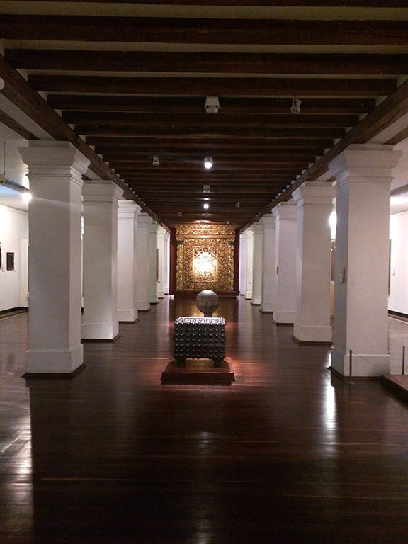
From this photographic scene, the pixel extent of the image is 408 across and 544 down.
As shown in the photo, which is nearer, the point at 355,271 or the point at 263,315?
the point at 355,271

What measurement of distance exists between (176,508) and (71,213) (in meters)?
4.33

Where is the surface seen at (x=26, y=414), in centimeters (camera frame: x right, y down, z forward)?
(-193, 155, 455)

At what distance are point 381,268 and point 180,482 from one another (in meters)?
4.25

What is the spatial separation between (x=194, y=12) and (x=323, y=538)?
3922 mm

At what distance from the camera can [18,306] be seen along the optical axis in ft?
47.3

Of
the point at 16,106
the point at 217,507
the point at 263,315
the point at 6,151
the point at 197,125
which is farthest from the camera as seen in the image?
the point at 263,315

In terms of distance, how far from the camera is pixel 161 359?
7.13m

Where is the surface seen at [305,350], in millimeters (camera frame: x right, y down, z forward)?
(1940, 1507, 7977)

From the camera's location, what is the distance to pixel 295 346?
845 centimetres

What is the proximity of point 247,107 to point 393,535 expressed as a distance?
4.41 meters

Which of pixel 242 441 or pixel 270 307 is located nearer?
pixel 242 441

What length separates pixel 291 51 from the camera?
12.8 feet

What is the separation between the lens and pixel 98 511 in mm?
2797

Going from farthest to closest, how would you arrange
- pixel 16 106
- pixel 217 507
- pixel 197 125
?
pixel 197 125 > pixel 16 106 > pixel 217 507

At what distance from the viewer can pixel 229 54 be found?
154 inches

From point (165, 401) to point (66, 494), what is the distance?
6.79ft

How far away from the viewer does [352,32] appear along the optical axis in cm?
348

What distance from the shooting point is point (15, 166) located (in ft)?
27.3

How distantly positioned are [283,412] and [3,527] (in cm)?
297

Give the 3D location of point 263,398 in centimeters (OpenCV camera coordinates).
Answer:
(74, 156, 517)

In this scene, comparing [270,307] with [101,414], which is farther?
[270,307]

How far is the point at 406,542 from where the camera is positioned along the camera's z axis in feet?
8.34
